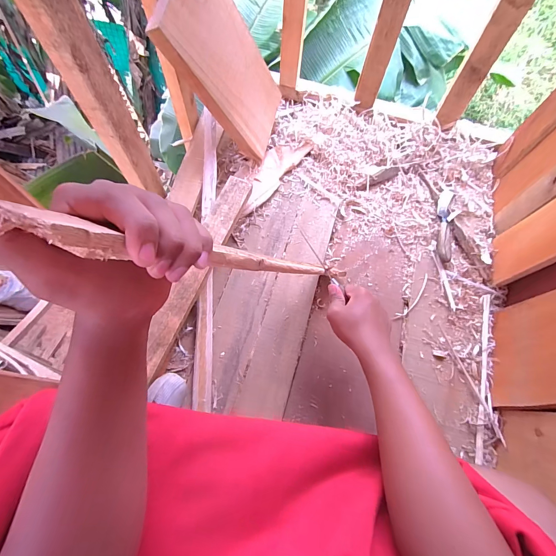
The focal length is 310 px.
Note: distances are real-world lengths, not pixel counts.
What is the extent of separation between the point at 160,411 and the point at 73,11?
0.46 metres

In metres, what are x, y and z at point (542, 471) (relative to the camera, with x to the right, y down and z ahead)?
(0.358, 0.260, 0.441)

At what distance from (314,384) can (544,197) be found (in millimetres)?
534

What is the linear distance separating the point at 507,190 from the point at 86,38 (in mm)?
808

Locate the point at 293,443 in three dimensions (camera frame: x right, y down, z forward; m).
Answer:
(0.018, 0.196, 0.382)

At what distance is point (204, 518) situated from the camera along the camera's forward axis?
32.8cm

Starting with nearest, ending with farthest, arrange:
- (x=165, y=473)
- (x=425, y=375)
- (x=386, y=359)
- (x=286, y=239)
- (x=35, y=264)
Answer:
(x=35, y=264) < (x=165, y=473) < (x=386, y=359) < (x=425, y=375) < (x=286, y=239)

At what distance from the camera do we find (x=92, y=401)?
224mm

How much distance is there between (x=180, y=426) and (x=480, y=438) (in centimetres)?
49.5

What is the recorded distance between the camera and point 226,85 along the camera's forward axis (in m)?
0.57

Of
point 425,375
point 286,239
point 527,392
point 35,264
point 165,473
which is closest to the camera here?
point 35,264

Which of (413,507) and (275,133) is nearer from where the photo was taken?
(413,507)

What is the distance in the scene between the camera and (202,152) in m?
0.65

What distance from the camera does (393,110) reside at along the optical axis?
752 millimetres

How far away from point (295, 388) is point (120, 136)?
19.96 inches

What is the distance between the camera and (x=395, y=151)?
727 millimetres

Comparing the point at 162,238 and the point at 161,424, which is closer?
the point at 162,238

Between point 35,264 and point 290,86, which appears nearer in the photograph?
point 35,264

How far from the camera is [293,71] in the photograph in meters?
0.74

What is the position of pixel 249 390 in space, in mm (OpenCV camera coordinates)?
(-50, 195, 554)

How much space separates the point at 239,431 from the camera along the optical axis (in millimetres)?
370

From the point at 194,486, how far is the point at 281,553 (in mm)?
108

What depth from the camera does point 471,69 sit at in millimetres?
634
